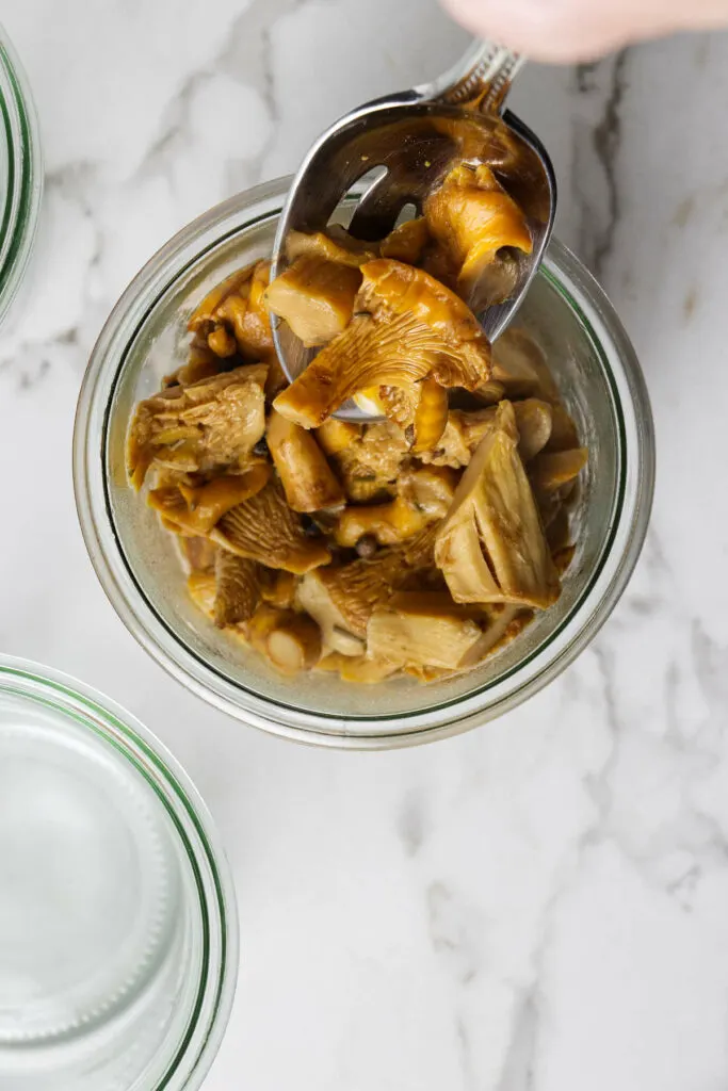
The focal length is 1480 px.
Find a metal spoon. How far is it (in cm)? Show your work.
Location: (416, 173)
Opposite edges: (272, 316), (520, 64)
Size in the image = sqrt((520 - 272)**2 + (316 - 64)**2) = 354 px
Physical size ~ 6.2 cm
Depth = focal length * physical size / size in the image = 1480 * 6.2 / 354 = 25.9 cm
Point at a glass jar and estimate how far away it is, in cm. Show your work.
Location: (314, 694)
Opposite edges: (75, 462), (642, 537)
Size in the image = sqrt((642 - 75)**2 + (537 - 462)**2) = 572 px
Physical size ~ 11.0 cm
Depth = focal length * physical size / size in the image = 1480 * 11.0 / 572 = 28.5 cm
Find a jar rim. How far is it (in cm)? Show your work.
Location: (319, 720)
Opposite edges: (75, 450), (633, 563)
Size in the image = sqrt((633 - 75)**2 + (563 - 450)**2) = 569 px
Physical size ~ 10.8 cm
Depth = focal length * physical size / size in the image = 1480 * 10.8 / 569 = 28.1 cm
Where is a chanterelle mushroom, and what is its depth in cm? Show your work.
Location: (392, 345)
Opposite edges: (274, 404), (466, 308)
Size in the image = sqrt((466 - 274)**2 + (404 - 308)**2) = 215 px
Physical size ~ 3.6 cm
Depth = focal length * physical size / size in the image = 1480 * 3.6 / 215 = 24.8 cm
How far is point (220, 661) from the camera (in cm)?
28.8
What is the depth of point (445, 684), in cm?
28.7
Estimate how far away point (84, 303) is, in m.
0.31
